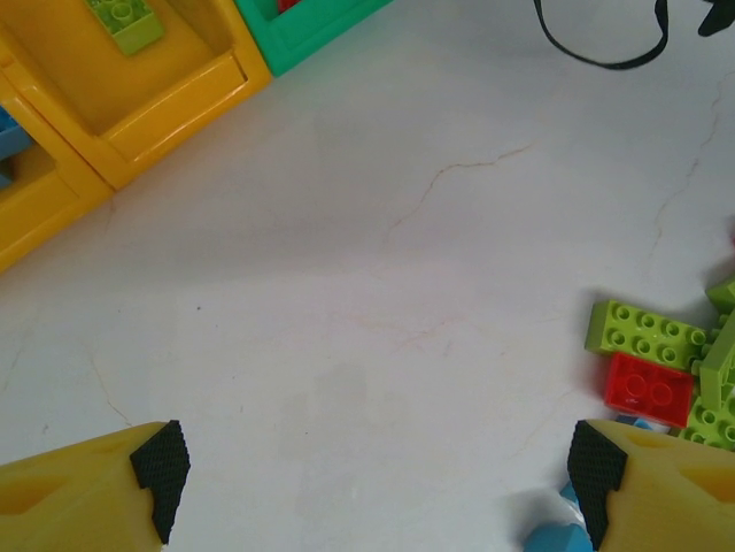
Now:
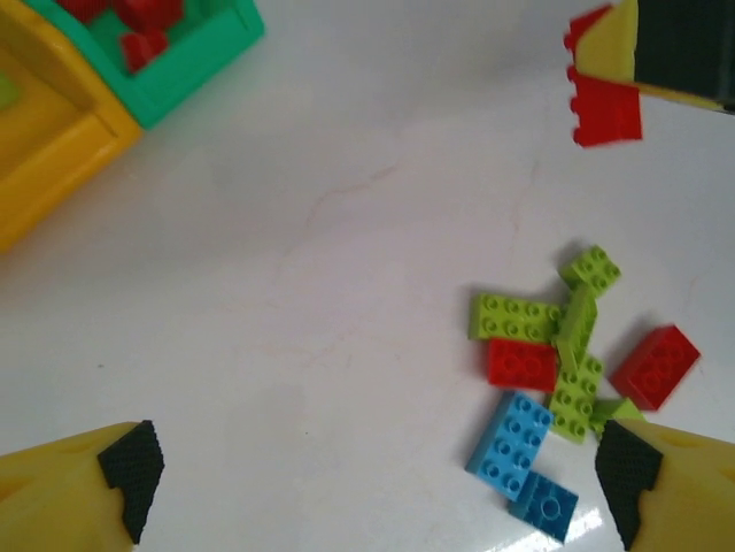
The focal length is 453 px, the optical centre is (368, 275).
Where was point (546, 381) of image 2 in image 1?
[676, 413]
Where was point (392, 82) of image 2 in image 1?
[537, 53]
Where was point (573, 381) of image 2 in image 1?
[709, 421]
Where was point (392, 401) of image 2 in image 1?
[489, 401]
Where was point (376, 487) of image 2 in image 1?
[458, 490]
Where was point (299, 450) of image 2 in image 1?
[382, 433]
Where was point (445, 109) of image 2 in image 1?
[593, 90]
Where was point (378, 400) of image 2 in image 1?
[474, 397]
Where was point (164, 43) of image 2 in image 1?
out of view
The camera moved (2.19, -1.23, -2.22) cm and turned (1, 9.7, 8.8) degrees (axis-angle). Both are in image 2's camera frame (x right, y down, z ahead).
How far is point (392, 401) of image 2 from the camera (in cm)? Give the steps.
Same point in image 1: (489, 401)
Lens distortion: small
With the camera's turn undone = (489, 401) rotated by (-1, -9.7, -8.8) degrees = (428, 392)
Parallax in x = 428 - 392 = 36 px
Pixels from centre = 428 - 368 = 60 px
Depth = (focal length × move right - pixels from centre × move ahead) / parallax = (453 × 2.19 - 60 × (-2.22)) / 36 = (992.07 - (-133.2)) / 36 = 1125.27 / 36 = 31.3 cm
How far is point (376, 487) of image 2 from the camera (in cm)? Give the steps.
Same point in image 1: (458, 490)
Lens distortion: small
With the camera's turn undone = (458, 490) rotated by (-1, -9.7, -8.8) degrees = (413, 484)
Parallax in x = 413 - 376 = 37 px
Pixels from centre = 413 - 368 = 45 px
Depth = (focal length × move right - pixels from centre × move ahead) / parallax = (453 × 2.19 - 45 × (-2.22)) / 37 = (992.07 - (-99.9)) / 37 = 1091.97 / 37 = 29.5 cm
